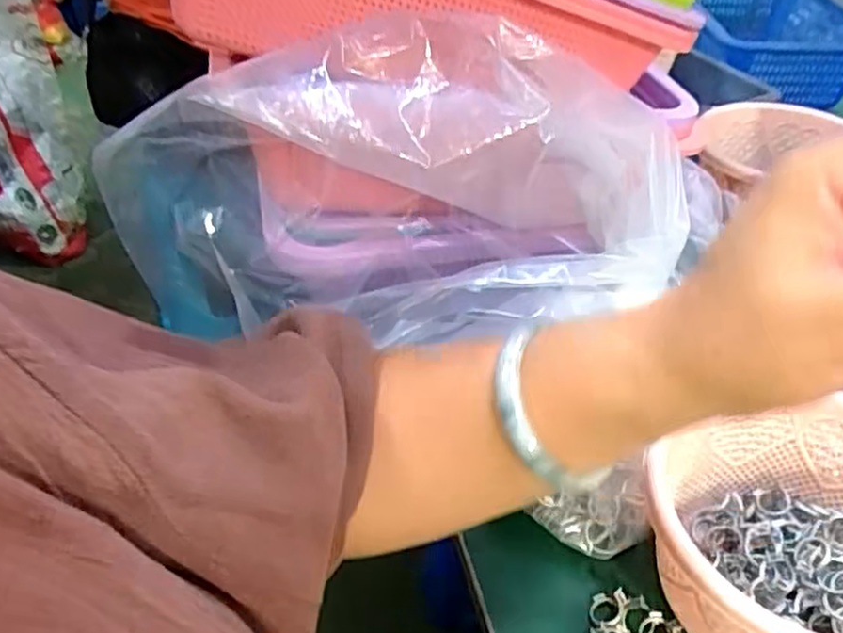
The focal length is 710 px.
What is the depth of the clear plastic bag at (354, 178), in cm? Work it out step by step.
Edges: (109, 219), (677, 147)
Physical size ≈ 30.3 cm
Size in pixels = √((677 - 109)² + (219 - 147)²) = 573 px
Distance = focal length × physical size / size in pixels = 710 × 30.3 / 573 = 37.5 cm
